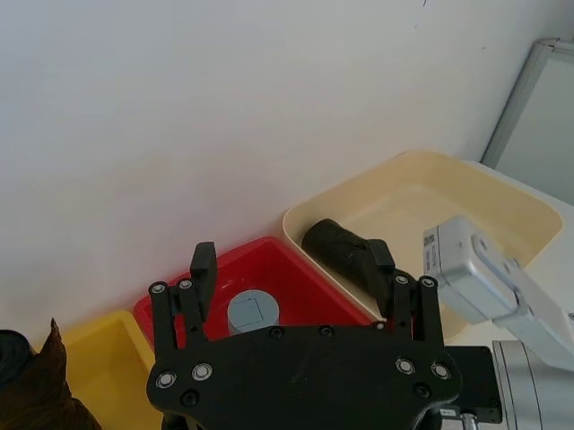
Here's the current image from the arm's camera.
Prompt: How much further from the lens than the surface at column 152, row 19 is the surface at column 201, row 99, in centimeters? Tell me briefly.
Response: By about 5.9 cm.

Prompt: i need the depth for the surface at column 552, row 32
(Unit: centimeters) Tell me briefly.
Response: It's about 76.3 cm away.

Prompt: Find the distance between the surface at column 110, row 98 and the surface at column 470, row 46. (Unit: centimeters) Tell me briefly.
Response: About 55.9 cm, straight-line.

